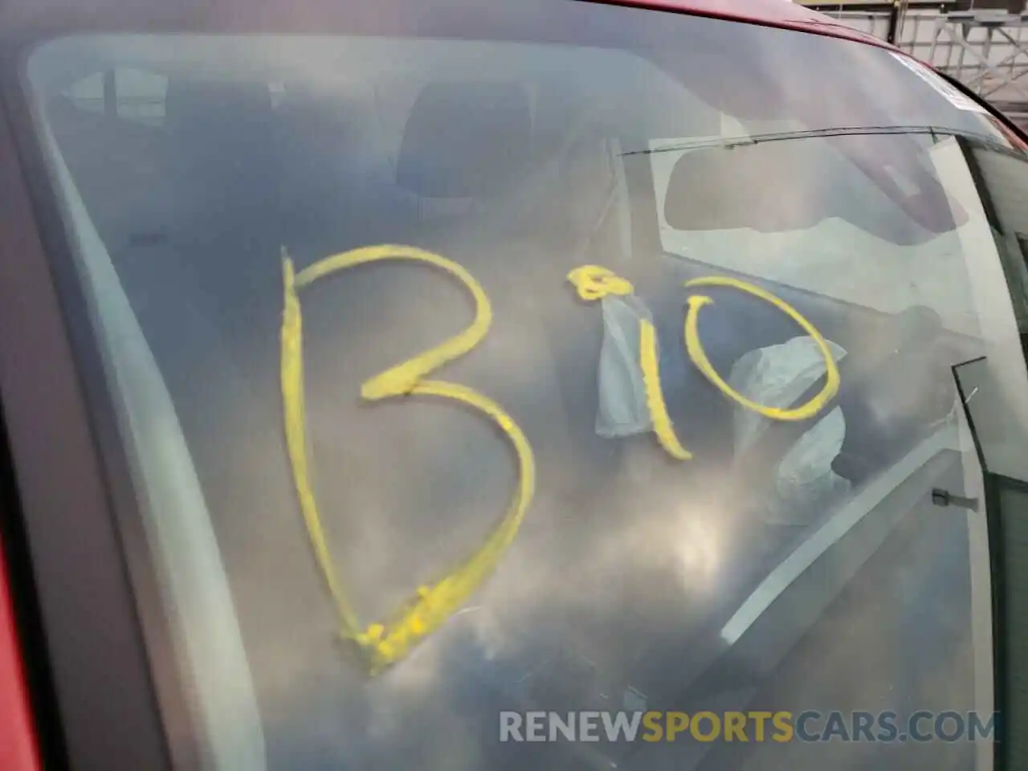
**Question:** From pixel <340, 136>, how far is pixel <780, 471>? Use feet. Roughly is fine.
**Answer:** 3

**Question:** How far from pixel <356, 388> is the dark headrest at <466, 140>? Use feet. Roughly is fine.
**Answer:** 2

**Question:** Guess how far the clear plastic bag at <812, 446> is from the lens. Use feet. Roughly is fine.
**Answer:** 6

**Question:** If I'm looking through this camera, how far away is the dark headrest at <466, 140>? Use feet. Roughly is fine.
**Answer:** 7

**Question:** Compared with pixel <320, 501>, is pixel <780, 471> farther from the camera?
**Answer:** Yes.

